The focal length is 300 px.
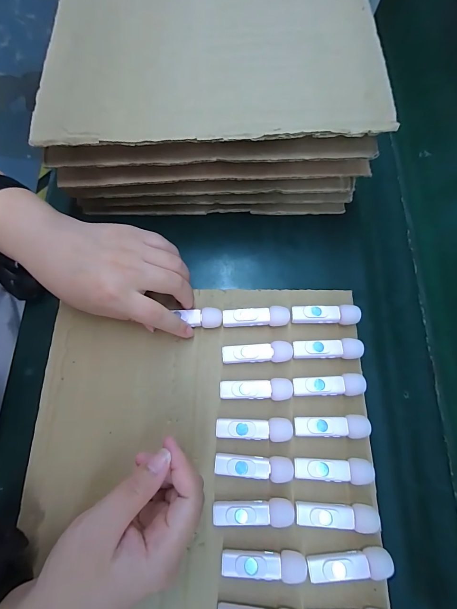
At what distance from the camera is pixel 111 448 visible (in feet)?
0.844

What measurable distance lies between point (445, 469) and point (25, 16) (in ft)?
7.685

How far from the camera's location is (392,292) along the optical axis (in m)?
0.309

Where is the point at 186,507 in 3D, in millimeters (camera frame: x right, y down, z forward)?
(-26, 128, 182)

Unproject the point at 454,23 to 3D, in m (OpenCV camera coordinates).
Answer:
(0.345, -0.426, 0.467)

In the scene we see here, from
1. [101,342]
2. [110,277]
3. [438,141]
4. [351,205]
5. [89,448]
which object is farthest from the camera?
[438,141]

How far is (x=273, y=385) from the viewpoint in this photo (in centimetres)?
26.5

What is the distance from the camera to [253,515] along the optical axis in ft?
0.754

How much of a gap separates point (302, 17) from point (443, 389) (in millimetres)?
379

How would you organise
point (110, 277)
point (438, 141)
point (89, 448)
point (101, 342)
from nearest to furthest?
point (110, 277) < point (89, 448) < point (101, 342) < point (438, 141)

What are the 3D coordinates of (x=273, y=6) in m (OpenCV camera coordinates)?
(0.042, -0.282, 0.293)

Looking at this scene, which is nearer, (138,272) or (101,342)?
(138,272)

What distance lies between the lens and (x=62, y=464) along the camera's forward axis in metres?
0.254

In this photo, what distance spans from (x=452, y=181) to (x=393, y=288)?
0.615 ft

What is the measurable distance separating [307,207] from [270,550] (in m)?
0.326

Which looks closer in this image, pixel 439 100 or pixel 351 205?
pixel 351 205

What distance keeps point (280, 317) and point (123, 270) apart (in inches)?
5.81

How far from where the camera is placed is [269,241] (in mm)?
332

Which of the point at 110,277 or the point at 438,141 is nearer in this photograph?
the point at 110,277

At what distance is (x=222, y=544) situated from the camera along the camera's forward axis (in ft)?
0.771

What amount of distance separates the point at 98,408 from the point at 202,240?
0.658 ft

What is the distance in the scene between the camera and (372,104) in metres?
0.252

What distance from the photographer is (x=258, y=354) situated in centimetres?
27.3
